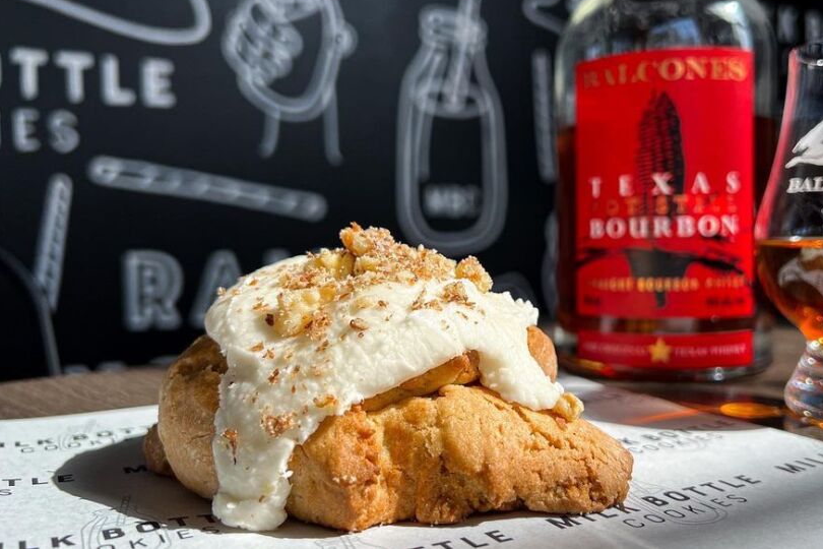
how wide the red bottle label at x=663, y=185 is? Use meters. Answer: 0.060 m
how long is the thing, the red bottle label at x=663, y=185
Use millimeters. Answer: 108 mm
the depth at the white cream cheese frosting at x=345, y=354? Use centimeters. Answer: 26.3 cm
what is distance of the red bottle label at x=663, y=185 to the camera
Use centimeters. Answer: 39.4 cm
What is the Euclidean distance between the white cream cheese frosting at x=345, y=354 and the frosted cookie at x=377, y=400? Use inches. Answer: 0.5 in
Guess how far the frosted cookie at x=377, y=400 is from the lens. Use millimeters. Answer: 267 mm
